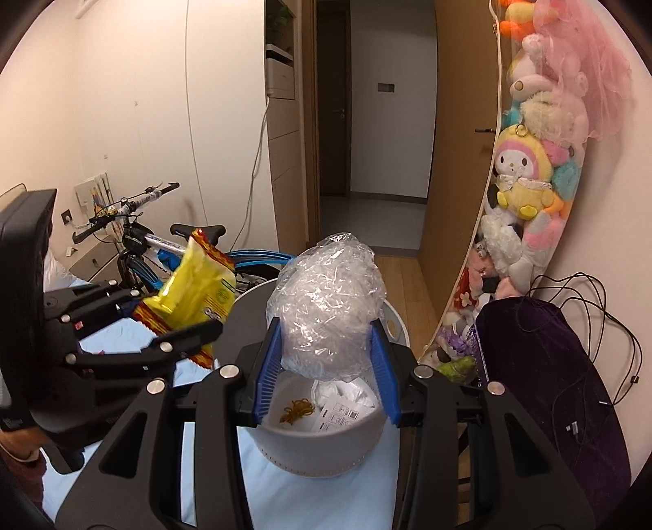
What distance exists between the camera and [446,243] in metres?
1.202

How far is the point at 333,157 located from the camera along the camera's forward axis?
2.597m

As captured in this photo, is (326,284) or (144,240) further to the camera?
(144,240)

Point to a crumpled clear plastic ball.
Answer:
[326,310]

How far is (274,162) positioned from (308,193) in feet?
2.018

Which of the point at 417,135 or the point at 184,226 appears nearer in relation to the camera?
the point at 184,226

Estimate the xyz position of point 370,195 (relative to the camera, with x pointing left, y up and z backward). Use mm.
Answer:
(-516, 773, -2791)

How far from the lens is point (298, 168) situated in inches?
57.99

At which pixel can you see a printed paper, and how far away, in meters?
[342,404], 0.435 meters

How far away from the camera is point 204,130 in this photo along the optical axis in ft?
3.071

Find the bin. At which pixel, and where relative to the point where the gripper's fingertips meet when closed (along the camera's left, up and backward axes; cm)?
(318, 453), offset (0.9, -16.2, -7.7)

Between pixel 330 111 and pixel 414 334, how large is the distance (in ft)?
7.520

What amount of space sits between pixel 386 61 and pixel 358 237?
1878 millimetres

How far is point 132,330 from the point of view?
23.23 inches

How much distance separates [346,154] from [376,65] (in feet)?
3.532

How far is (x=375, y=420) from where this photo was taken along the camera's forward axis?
0.649ft

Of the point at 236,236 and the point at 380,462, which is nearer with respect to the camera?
the point at 380,462

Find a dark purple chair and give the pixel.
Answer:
[550,387]

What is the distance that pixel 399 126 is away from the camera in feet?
7.519

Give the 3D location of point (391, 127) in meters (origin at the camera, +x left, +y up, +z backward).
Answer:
(-0.693, 1.420, -2.318)

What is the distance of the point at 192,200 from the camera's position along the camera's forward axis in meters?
1.153

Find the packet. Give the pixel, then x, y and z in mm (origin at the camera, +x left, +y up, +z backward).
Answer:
[192, 285], at (91, -16, -153)
